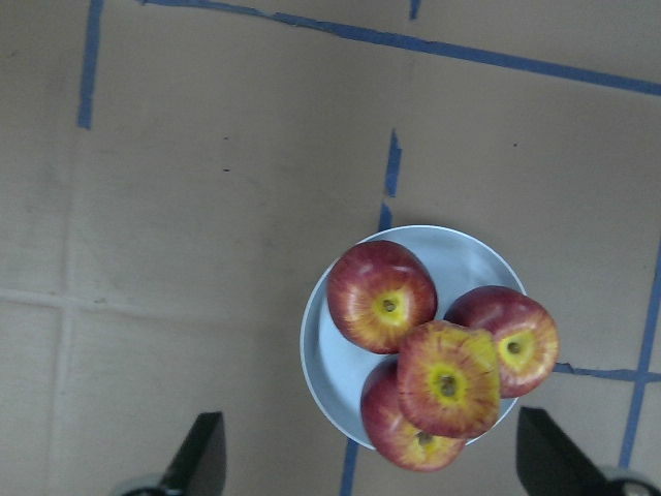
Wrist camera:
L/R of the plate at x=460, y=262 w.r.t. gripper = right
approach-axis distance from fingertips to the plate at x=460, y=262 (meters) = 0.22
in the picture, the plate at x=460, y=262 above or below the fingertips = above
